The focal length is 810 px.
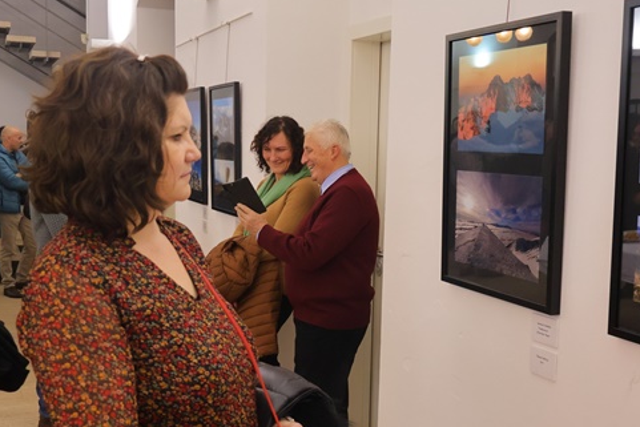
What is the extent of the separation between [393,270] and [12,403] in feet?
11.7

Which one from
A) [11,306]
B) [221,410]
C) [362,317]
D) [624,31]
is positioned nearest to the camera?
[221,410]

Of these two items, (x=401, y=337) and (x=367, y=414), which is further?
(x=367, y=414)

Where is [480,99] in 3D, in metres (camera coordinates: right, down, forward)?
(0.47, -0.33, 2.38)

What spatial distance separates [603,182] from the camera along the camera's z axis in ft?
6.43

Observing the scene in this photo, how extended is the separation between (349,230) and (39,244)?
272 cm

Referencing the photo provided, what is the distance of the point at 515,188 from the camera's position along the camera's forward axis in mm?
2243

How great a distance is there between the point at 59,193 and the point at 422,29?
5.64 ft

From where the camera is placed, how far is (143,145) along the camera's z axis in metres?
1.33

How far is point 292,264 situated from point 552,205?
163cm

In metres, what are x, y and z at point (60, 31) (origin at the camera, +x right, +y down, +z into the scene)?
(-3.97, -2.78, 12.59)

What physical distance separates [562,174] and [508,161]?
0.22 meters

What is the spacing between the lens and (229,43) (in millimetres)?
5227

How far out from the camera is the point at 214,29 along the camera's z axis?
5.53 m

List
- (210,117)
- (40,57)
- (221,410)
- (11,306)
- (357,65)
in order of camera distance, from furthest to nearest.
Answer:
1. (40,57)
2. (11,306)
3. (210,117)
4. (357,65)
5. (221,410)

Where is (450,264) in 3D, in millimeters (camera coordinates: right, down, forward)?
(414, 161, 2566)

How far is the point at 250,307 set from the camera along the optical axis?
3981mm

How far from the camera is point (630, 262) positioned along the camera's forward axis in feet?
6.03

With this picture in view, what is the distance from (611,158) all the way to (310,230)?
174 cm

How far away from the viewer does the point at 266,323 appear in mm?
3962

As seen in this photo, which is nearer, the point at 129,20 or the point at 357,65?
the point at 357,65

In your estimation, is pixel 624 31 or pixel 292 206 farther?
pixel 292 206

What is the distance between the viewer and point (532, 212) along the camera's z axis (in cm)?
218
